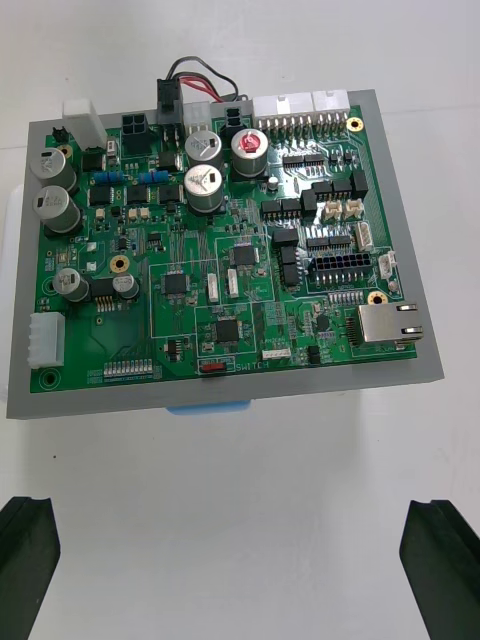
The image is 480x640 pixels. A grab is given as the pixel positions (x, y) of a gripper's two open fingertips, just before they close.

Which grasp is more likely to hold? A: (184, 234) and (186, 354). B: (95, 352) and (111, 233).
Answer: B

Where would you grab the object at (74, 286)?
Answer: [[34, 255], [168, 328]]

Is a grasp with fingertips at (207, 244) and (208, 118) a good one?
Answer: Yes

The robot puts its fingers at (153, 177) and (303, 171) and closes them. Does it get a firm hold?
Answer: Yes

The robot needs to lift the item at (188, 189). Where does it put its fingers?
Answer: [[165, 182], [291, 171]]

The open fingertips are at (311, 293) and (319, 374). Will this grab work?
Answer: No

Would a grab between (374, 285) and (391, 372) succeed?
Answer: Yes

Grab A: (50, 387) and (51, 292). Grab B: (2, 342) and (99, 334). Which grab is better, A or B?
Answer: B

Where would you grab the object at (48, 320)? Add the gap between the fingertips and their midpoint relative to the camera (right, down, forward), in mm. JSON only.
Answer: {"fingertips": [[13, 344], [88, 340]], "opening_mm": 34, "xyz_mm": [-83, 10, 176]}

